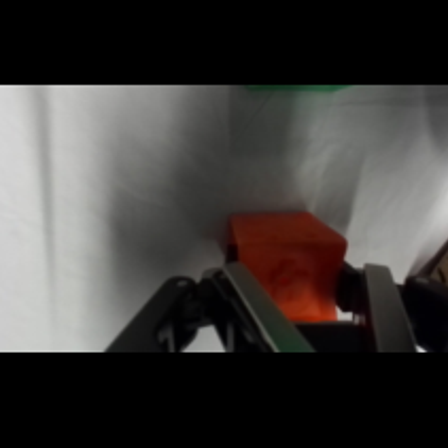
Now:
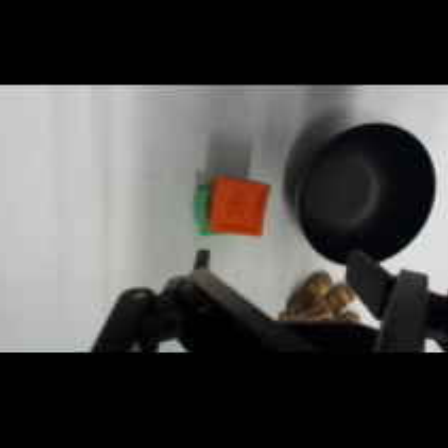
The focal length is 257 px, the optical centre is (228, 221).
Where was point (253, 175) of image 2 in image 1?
out of view
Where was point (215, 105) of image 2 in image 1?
out of view
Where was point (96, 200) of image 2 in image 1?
out of view
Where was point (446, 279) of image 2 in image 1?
out of view
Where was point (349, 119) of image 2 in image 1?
out of view
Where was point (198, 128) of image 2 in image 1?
out of view
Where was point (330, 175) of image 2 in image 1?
out of view
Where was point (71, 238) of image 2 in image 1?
out of view
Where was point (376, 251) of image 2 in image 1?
out of view
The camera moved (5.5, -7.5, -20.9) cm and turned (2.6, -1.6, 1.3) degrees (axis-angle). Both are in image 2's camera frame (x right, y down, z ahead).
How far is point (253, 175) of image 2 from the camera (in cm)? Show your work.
In image 1: out of view, so can't triangulate
Depth by eye ≈ 35.3 cm
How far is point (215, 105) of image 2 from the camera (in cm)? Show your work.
In image 1: out of view, so can't triangulate
Depth by eye ≈ 32.7 cm
